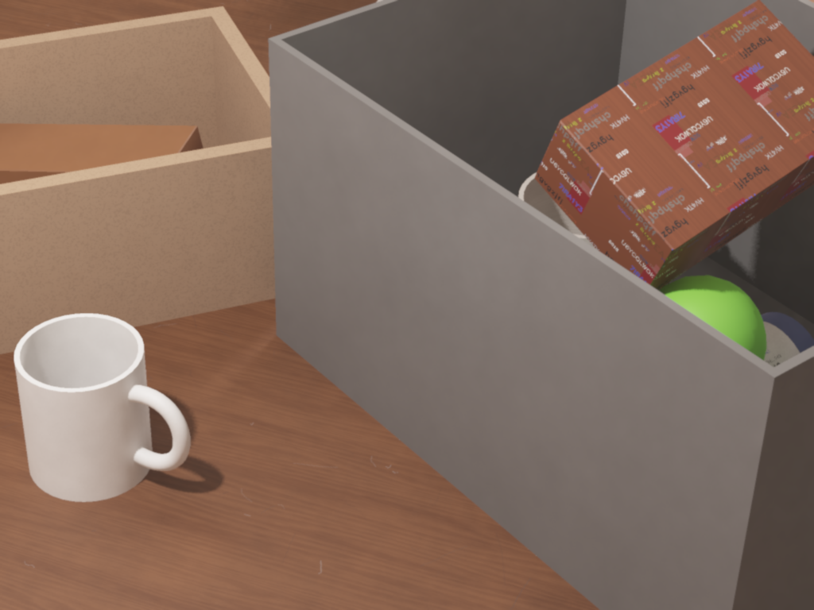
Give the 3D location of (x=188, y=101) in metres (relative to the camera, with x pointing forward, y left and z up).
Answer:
(1.327, 0.162, 0.151)

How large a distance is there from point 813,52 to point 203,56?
1.468ft

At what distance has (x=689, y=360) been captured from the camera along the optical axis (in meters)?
0.85

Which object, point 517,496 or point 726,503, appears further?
point 517,496

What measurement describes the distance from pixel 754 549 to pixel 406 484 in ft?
0.85

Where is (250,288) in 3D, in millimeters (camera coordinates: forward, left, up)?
(1208, 106, 11)

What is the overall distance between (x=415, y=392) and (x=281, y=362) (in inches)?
5.10

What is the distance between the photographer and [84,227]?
1132mm

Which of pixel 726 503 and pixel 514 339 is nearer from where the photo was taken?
pixel 726 503

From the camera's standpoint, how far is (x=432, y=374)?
3.425ft

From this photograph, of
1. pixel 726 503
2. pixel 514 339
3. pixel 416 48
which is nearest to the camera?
pixel 726 503

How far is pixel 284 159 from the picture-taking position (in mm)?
1093

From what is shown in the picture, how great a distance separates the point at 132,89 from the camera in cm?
130.4

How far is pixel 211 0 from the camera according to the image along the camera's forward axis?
1.58m

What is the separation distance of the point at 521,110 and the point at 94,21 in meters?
0.48

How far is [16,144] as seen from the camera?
48.31 inches

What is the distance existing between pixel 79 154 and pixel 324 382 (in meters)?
0.23

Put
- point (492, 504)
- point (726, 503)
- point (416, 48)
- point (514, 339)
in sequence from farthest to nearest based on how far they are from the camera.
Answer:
point (416, 48) → point (492, 504) → point (514, 339) → point (726, 503)

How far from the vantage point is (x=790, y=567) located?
0.91 meters

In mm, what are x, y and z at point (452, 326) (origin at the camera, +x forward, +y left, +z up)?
(1008, -26, -12)

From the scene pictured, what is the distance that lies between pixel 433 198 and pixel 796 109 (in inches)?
8.64

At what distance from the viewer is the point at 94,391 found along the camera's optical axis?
100.6 cm

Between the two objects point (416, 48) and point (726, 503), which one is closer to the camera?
point (726, 503)
